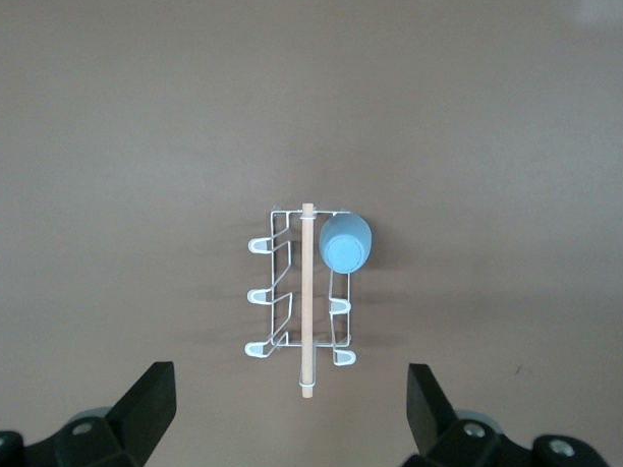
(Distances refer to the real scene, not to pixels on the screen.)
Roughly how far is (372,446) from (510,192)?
498mm

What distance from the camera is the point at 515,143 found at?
64.1cm

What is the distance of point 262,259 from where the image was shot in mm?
669

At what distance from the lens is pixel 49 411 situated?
0.70 m

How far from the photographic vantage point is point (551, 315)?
660 mm

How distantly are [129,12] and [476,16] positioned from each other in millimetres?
562

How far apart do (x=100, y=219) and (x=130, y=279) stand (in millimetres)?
114

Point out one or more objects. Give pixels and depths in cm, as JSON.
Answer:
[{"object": "cup holder", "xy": [307, 294], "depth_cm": 49.5}]

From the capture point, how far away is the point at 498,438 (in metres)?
0.10

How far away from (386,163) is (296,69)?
21.1 cm

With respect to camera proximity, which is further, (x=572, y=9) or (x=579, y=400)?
(x=579, y=400)

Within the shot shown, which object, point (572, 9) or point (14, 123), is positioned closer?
point (572, 9)

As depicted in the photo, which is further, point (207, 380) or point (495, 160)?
point (207, 380)

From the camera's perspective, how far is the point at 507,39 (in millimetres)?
629

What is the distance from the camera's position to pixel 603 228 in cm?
64.7

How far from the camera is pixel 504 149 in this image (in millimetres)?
642

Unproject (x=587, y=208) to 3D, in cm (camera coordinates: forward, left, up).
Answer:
(64.5, -45.9, 4.2)

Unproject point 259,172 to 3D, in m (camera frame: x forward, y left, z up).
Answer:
(0.658, 0.087, 0.101)
